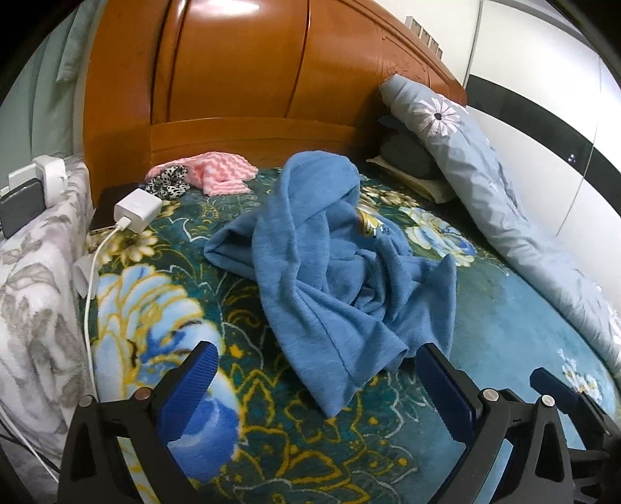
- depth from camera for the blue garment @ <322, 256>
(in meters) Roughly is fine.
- The depth is 0.18 meters.
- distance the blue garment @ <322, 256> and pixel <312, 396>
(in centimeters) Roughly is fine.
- About 10 centimeters apart.
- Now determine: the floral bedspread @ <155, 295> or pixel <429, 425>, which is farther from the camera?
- The floral bedspread @ <155, 295> is further.
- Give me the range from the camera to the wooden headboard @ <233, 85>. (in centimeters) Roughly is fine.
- The camera is 32 centimeters from the wooden headboard @ <233, 85>.
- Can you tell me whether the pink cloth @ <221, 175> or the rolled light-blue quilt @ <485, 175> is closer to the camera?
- The pink cloth is in front.
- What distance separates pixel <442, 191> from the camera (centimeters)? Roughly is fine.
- The depth is 56 centimeters.
